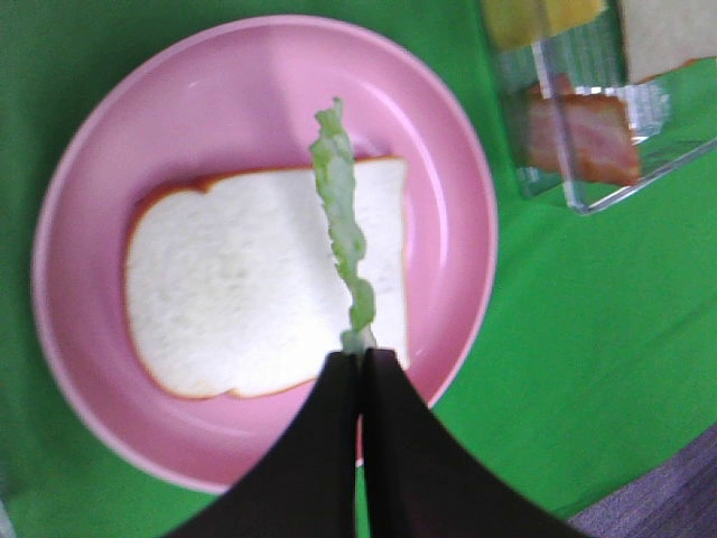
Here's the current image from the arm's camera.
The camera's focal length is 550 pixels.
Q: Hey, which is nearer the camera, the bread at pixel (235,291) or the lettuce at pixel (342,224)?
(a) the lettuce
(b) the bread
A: a
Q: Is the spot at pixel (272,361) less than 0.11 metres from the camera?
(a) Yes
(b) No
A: b
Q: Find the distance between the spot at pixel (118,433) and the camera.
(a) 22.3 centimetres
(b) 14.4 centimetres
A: a
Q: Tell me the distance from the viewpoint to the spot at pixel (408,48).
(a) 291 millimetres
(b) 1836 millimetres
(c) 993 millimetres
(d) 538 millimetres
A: a
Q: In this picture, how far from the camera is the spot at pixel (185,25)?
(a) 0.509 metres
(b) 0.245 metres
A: b
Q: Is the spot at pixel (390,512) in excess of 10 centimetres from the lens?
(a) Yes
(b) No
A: b
